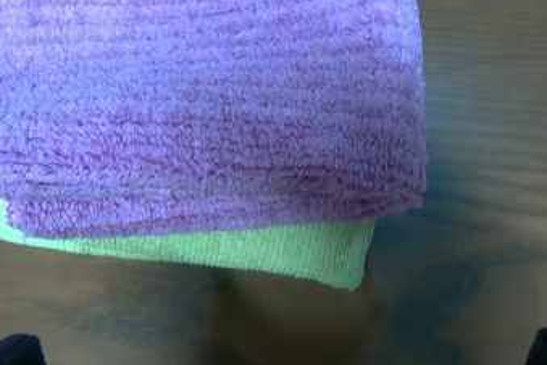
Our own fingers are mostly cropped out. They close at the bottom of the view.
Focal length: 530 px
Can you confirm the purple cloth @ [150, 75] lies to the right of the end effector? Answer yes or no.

No

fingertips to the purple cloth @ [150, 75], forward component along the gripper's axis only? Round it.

8 centimetres

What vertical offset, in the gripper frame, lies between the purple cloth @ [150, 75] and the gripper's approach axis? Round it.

3 centimetres up

